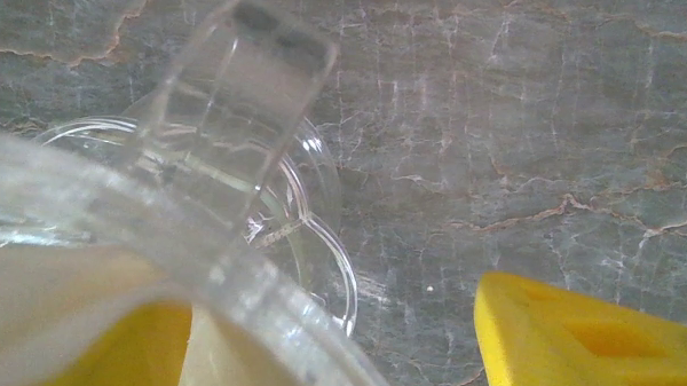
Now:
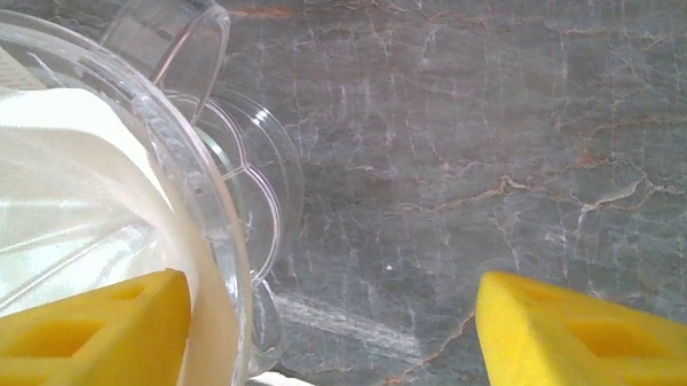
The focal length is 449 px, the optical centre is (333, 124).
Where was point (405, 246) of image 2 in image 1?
[450, 267]
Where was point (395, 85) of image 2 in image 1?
[457, 84]
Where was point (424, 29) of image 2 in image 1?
[496, 18]
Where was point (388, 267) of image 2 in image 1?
[429, 288]
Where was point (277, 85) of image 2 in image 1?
[317, 75]
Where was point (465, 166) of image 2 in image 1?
[525, 182]
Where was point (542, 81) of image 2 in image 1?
[622, 90]
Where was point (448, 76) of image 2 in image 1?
[518, 77]
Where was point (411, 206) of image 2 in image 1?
[461, 223]
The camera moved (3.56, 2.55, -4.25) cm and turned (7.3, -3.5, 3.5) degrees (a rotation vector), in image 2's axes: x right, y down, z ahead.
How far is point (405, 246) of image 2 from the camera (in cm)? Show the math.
Match in image 1: (450, 267)
Lens distortion: small
Without the rotation = (450, 267) rotated by (-7.3, 3.5, -3.5) degrees = (498, 328)
Parallax in x = 498 - 405 = 93 px
Pixels from centre = 498 - 333 = 165 px
Depth = (focal length * move right - pixels from centre * move ahead) / parallax = (449 * 3.56 - 165 * (-4.25)) / 93 = (1598.44 - (-701.25)) / 93 = 2299.69 / 93 = 24.7 cm
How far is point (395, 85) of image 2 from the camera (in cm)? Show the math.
Match in image 1: (457, 84)
Lens distortion: small
Without the rotation = (457, 84) rotated by (-7.3, 3.5, -3.5) degrees = (485, 133)
Parallax in x = 485 - 395 = 90 px
Pixels from centre = 485 - 333 = 152 px
Depth = (focal length * move right - pixels from centre * move ahead) / parallax = (449 * 3.56 - 152 * (-4.25)) / 90 = (1598.44 - (-646)) / 90 = 2244.44 / 90 = 24.9 cm
